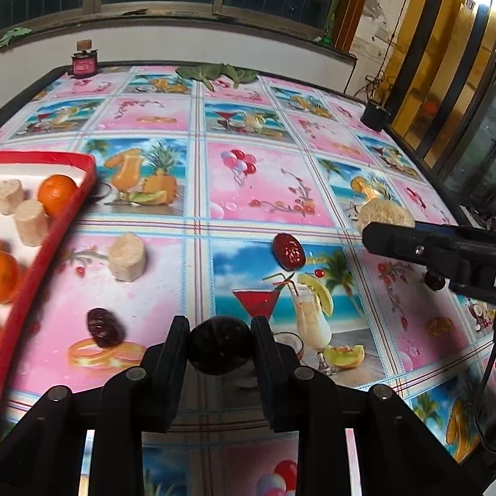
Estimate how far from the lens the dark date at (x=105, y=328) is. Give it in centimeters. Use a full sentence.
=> The distance from the camera to the dark date at (x=105, y=328) is 13.9 cm.
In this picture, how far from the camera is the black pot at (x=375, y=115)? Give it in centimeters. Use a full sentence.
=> Looking through the camera, the black pot at (x=375, y=115) is about 45.8 cm away.
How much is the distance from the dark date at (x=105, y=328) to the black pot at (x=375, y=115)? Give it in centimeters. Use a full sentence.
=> The segment joining the dark date at (x=105, y=328) and the black pot at (x=375, y=115) has a length of 63.3 cm.
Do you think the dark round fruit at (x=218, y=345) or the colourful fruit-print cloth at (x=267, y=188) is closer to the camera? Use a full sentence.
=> In this photo, of the dark round fruit at (x=218, y=345) and the colourful fruit-print cloth at (x=267, y=188), the one closer to the camera is the dark round fruit.
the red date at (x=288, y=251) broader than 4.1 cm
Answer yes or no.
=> No
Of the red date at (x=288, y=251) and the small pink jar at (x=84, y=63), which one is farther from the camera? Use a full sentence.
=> When the small pink jar at (x=84, y=63) and the red date at (x=288, y=251) are compared by camera distance, the farther is the small pink jar.
